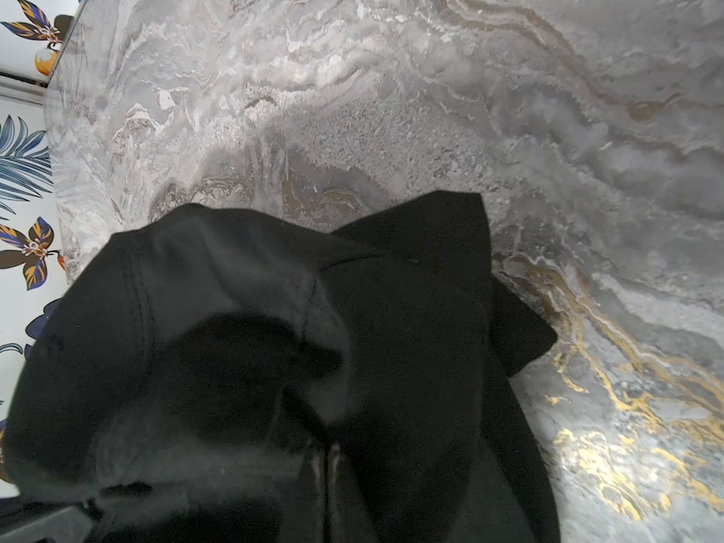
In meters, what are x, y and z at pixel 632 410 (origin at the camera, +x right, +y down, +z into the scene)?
(0.118, 0.057, 0.159)

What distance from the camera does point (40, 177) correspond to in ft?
2.015

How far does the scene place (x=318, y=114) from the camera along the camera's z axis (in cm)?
23.8

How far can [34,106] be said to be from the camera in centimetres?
62.0

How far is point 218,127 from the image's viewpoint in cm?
29.8

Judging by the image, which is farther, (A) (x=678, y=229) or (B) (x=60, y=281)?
(B) (x=60, y=281)

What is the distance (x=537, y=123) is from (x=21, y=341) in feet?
2.769

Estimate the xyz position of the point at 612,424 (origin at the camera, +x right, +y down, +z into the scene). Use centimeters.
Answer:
(11.3, 6.5, 16.3)

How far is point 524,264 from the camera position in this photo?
17.7cm

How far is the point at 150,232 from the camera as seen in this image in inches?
5.36

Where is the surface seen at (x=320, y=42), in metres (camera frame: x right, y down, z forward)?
(-0.030, -0.150, 0.234)

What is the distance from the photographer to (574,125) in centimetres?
16.4

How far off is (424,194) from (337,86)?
9.6cm

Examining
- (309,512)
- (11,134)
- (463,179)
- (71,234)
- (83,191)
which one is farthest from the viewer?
(11,134)

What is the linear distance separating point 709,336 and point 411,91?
0.173 metres

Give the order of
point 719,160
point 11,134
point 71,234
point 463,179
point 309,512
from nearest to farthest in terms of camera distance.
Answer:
point 309,512 → point 719,160 → point 463,179 → point 71,234 → point 11,134

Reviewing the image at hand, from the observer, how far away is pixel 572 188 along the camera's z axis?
166 millimetres

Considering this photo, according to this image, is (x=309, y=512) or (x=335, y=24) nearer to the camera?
(x=309, y=512)

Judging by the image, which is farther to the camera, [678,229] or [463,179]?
[463,179]

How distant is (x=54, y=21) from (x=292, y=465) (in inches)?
30.84

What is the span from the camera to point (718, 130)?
0.466 feet

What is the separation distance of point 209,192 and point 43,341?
0.199 metres

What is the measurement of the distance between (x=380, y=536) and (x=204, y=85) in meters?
0.352
